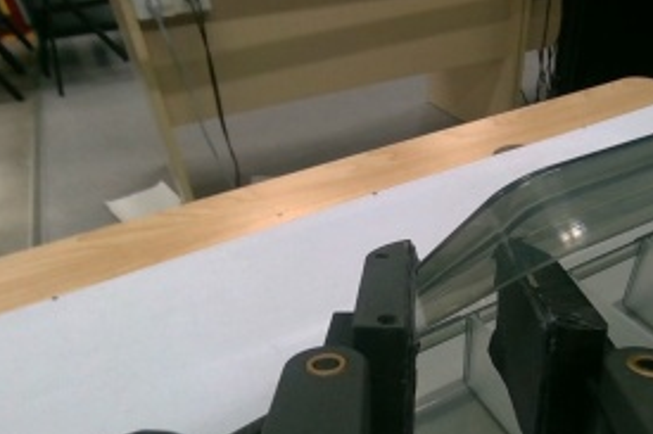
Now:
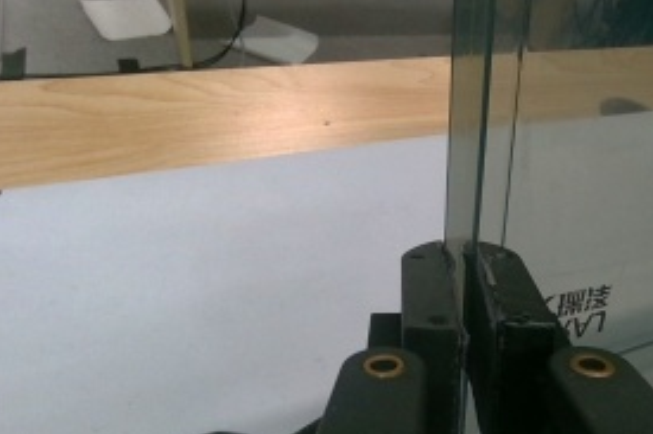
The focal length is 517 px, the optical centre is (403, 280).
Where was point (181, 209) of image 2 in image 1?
[175, 282]
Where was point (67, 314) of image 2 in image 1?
[105, 355]
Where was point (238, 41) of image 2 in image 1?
hidden
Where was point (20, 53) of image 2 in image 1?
hidden
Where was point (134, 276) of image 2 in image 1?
[146, 326]
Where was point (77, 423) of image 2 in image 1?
[117, 411]
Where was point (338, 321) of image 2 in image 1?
[287, 323]
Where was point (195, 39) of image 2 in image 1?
hidden
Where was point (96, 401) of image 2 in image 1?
[128, 398]
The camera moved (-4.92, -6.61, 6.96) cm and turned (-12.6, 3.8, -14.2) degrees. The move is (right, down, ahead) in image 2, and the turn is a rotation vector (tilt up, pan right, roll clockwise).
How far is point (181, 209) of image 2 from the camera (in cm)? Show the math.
In image 1: (175, 282)
Lens distortion: small
Corrected for the turn = (175, 282) rotated by (12.6, -3.8, 14.2) degrees = (145, 101)
Parallax in y = 101 - 209 = -108 px
Pixels from centre = 101 - 280 = -179 px
Depth = (focal length × move down - pixels from centre × move ahead) / parallax = (517 × (-6.61) - (-179) × 6.96) / (-108) = (-3417.37 - (-1245.84)) / (-108) = -2171.53 / (-108) = 20.1 cm
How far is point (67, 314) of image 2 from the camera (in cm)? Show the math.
In image 1: (105, 355)
Lens distortion: small
Corrected for the turn = (105, 355) rotated by (12.6, -3.8, 14.2) degrees = (59, 159)
Parallax in y = 159 - 314 = -155 px
Pixels from centre = 159 - 280 = -121 px
Depth = (focal length × move down - pixels from centre × move ahead) / parallax = (517 × (-6.61) - (-121) × 6.96) / (-155) = (-3417.37 - (-842.16)) / (-155) = -2575.21 / (-155) = 16.6 cm
